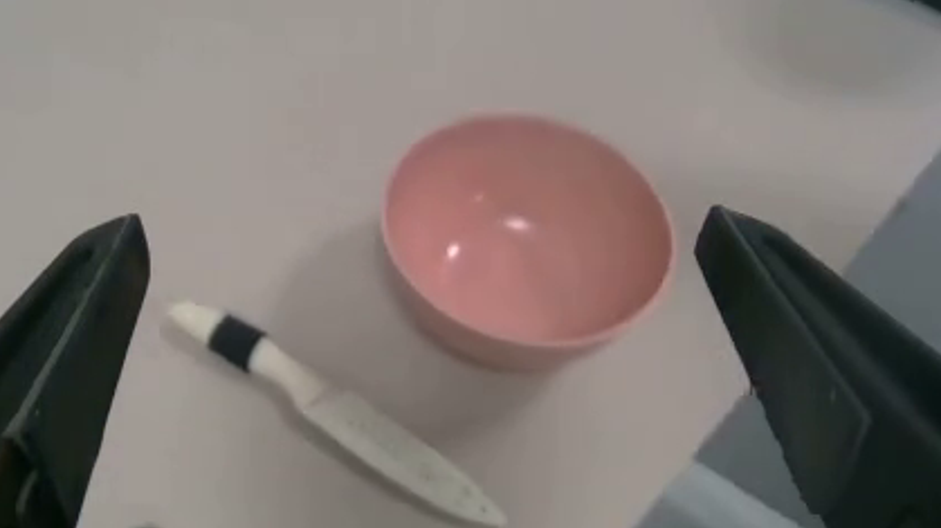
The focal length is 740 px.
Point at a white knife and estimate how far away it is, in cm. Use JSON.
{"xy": [340, 425], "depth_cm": 37.1}
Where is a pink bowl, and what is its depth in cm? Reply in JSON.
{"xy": [528, 232], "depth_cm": 44.4}
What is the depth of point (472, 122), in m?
0.42
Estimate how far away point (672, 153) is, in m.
0.52
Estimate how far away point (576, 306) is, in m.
0.41
